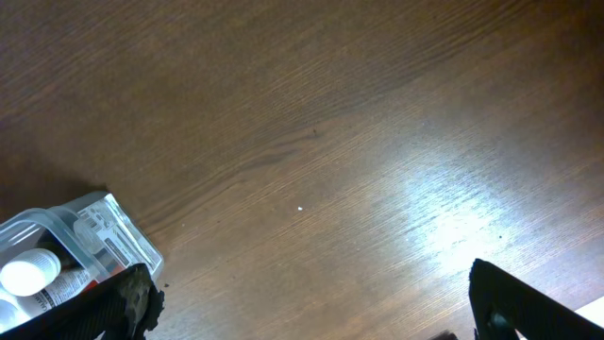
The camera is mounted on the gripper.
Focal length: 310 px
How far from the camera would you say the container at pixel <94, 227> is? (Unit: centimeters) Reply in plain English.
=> The range from the camera to the container at pixel <94, 227> is 27.4 cm.
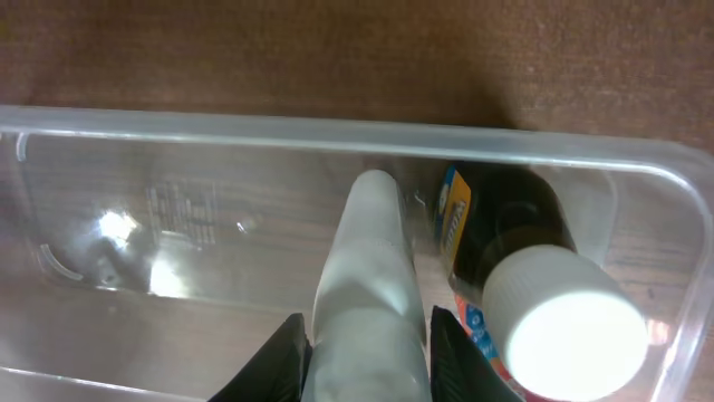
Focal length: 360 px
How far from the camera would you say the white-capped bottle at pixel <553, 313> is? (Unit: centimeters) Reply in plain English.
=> The range from the camera to the white-capped bottle at pixel <553, 313> is 7.3 cm.
